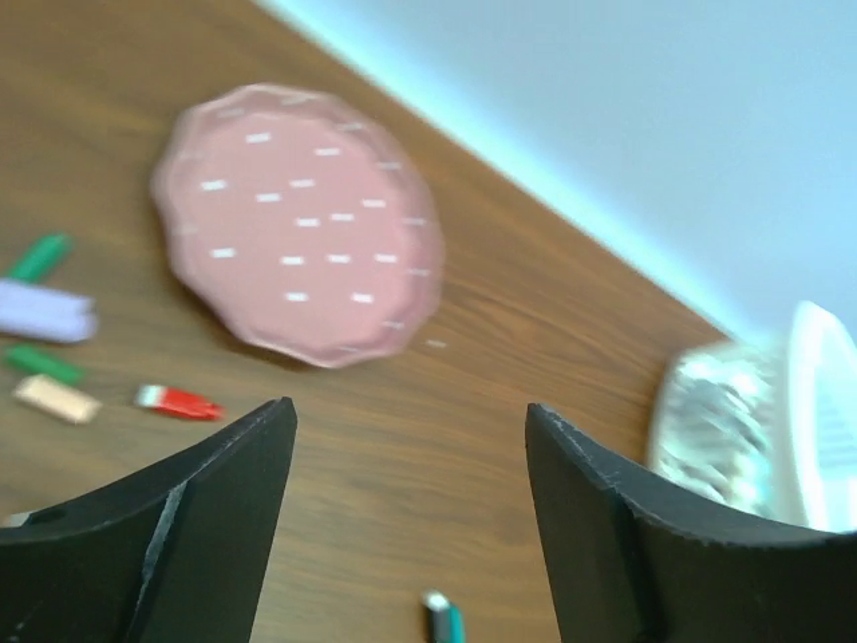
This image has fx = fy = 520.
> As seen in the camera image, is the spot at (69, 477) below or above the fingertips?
Below.
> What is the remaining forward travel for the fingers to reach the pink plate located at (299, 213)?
21.5 cm.
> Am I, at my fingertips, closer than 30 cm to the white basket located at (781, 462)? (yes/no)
No.
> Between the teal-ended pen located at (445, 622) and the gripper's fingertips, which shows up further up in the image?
The gripper's fingertips.
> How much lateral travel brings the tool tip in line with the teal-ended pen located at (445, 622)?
1.4 cm right.
